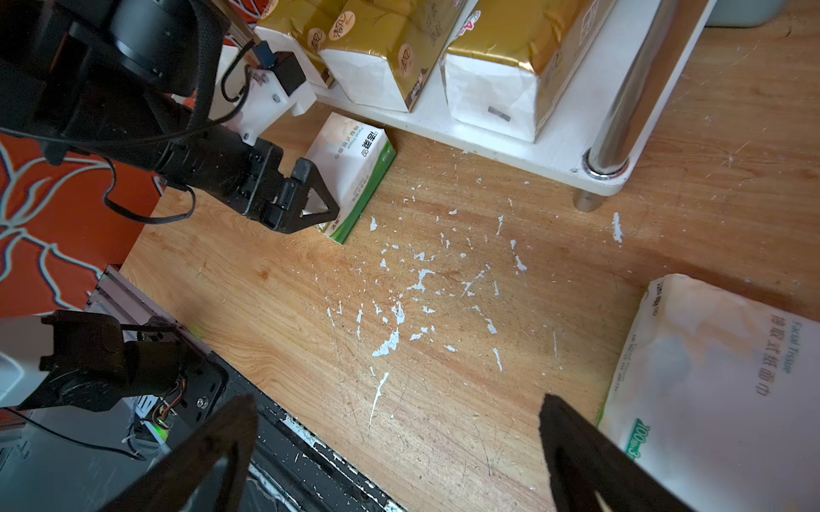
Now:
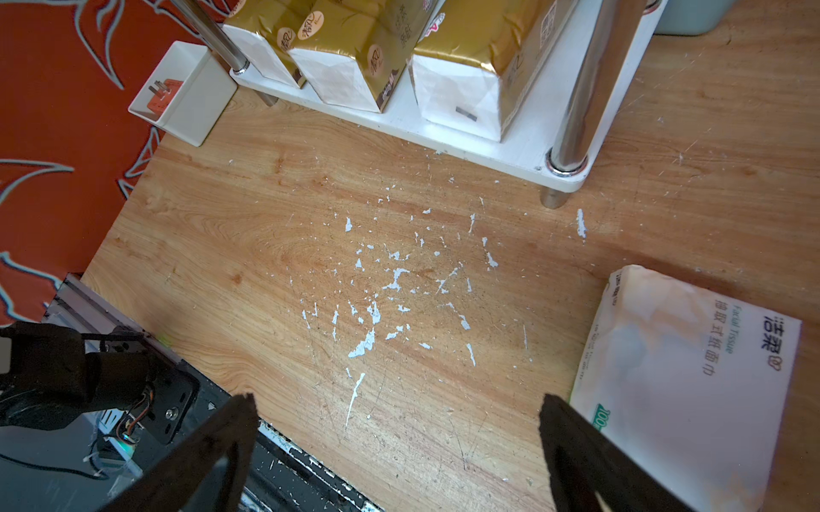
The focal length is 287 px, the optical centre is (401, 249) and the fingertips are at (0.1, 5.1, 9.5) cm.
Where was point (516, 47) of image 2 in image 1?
[556, 44]
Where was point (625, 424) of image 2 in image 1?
[666, 441]
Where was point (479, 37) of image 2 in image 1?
[518, 35]
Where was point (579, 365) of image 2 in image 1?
[614, 376]
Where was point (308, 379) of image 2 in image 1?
[333, 376]
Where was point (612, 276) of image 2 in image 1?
[652, 285]
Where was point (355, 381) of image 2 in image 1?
[379, 380]
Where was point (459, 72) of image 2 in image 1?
[495, 71]
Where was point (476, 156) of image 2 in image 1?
[507, 157]
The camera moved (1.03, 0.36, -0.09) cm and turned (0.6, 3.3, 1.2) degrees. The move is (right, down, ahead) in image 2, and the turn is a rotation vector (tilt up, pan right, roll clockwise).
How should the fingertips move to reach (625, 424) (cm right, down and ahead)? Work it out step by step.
In image 1: (666, 441)
Lens distortion: small
With the camera's turn undone = (666, 441) rotated by (-0.6, -3.3, -1.2) degrees = (642, 431)
Shift in x = 642 - 625 = 17 px
Pixels from centre = 642 - 401 = 241 px
Depth = (focal length × move right - pixels from centre × move ahead) / shift = (287 × 1.03 - 241 × (-0.09)) / 17 = (295.61 - (-21.69)) / 17 = 317.3 / 17 = 18.7 cm
Right of the camera ≈ 14.7 cm
Down from the camera ≈ 10.6 cm
Offset = (right, down, depth) - fingertips = (14.7, 10.6, 18.7) - (0.1, 5.1, 9.5) = (14.6, 5.5, 9.2) cm
Between the fingers? no
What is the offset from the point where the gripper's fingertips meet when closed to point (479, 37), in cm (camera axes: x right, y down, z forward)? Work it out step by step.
In image 1: (518, 35)
Lens distortion: small
With the camera's turn undone = (518, 35) rotated by (-0.6, -3.3, -1.2) degrees = (494, 42)
Shift in x = 494 - 479 = 15 px
Pixels from centre = 494 - 401 = 93 px
Depth = (focal length × move right - pixels from centre × move ahead) / shift = (287 × 1.03 - 93 × (-0.09)) / 15 = (295.61 - (-8.37)) / 15 = 303.98 / 15 = 20.3 cm
Right of the camera ≈ 5.6 cm
Down from the camera ≈ -14.0 cm
Offset = (right, down, depth) - fingertips = (5.6, -14.0, 20.3) - (0.1, 5.1, 9.5) = (5.5, -19.1, 10.8) cm
Between the fingers? no
